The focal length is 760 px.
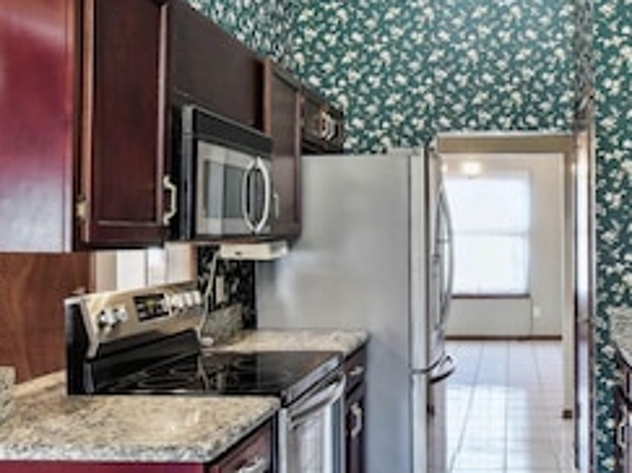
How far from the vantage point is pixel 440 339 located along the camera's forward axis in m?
3.97

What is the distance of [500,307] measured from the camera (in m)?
9.78

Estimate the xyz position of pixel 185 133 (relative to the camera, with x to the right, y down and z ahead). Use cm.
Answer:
(-36, -31, 246)

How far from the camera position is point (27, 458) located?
2043 millimetres

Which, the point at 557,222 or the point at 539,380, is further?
the point at 557,222

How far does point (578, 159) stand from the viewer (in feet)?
13.3

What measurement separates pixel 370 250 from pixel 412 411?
0.83 meters

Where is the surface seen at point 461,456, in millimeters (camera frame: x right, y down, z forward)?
(961, 1436, 4861)

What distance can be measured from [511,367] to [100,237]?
6.59 m

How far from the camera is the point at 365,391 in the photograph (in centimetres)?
380

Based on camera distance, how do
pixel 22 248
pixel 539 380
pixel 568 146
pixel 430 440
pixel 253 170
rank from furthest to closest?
1. pixel 539 380
2. pixel 568 146
3. pixel 430 440
4. pixel 253 170
5. pixel 22 248

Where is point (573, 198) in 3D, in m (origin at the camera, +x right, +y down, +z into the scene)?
(1.61, -0.24, 4.50)

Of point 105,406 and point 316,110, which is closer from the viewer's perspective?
point 105,406

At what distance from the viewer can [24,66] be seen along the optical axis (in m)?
2.03

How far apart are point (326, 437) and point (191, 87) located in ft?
4.57

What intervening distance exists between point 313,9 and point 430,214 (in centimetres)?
185

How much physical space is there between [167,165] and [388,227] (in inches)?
62.7

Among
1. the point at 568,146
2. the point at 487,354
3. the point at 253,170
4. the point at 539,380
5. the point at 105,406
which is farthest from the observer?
the point at 487,354

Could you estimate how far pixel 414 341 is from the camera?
3.76 meters

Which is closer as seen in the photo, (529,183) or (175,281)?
(175,281)

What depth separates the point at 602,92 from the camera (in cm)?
350

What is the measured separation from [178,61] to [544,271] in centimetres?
796

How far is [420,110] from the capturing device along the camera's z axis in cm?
483
